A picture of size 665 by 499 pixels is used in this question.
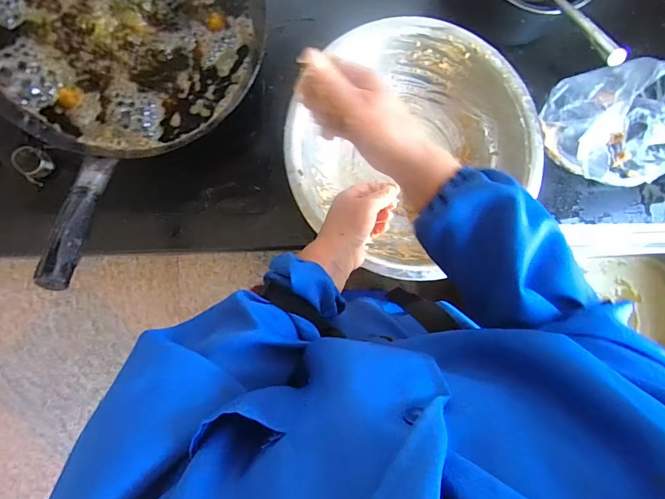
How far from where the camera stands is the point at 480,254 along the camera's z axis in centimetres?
34.5

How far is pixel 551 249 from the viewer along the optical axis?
33.9 cm

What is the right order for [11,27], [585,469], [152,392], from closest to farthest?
[585,469] → [152,392] → [11,27]

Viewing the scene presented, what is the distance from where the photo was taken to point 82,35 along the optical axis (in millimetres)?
549

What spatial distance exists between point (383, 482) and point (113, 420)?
19.9 centimetres

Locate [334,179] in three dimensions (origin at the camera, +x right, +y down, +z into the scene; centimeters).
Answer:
(0.7, -11.1, 66.6)

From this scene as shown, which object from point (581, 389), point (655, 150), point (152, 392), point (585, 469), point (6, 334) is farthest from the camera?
point (6, 334)

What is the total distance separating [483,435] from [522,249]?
5.99 inches

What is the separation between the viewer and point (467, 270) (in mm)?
364

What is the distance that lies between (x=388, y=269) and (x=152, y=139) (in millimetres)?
348

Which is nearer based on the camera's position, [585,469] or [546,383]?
[585,469]

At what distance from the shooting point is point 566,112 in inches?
26.03

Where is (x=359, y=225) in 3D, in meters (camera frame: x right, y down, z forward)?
(0.032, -0.026, 0.452)

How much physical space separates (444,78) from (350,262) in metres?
0.385

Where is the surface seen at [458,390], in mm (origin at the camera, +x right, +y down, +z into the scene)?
(81, 89, 259)

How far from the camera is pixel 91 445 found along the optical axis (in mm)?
280

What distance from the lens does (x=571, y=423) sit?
224 millimetres

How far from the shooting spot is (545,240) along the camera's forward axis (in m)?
0.339

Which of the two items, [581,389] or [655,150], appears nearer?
[581,389]

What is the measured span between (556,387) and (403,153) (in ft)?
0.724

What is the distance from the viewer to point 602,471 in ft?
0.660

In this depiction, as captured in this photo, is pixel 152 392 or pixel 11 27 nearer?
pixel 152 392

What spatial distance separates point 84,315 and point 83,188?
3.534ft
